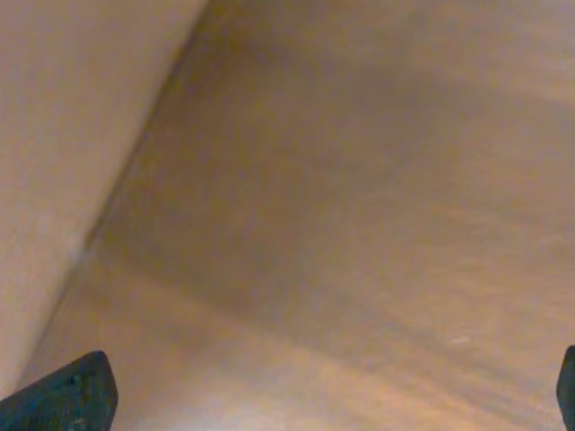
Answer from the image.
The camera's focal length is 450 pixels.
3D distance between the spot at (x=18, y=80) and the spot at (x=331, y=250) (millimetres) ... 291
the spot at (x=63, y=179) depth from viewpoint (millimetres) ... 449
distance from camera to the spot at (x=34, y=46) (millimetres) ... 394
